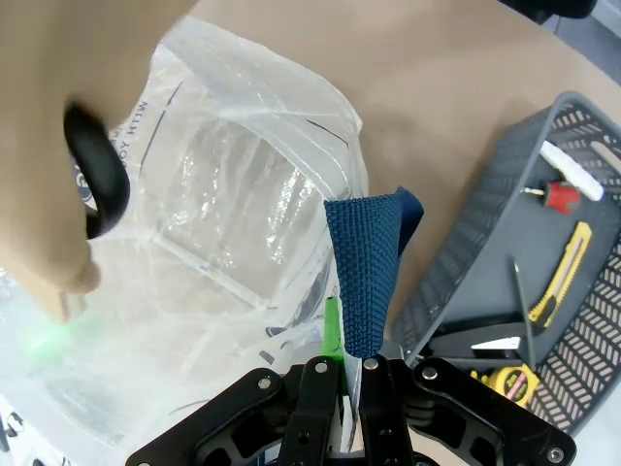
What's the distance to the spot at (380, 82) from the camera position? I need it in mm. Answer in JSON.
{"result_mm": 334}
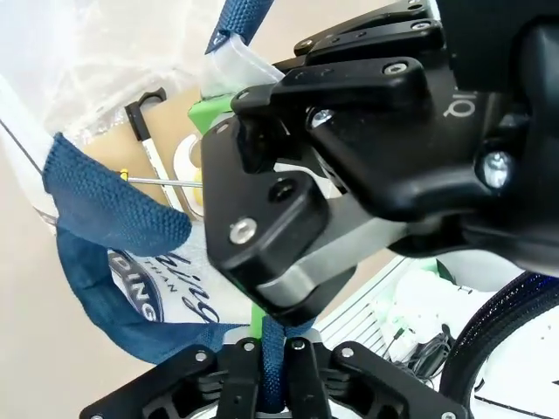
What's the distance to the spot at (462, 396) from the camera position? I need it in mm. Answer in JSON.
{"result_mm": 115}
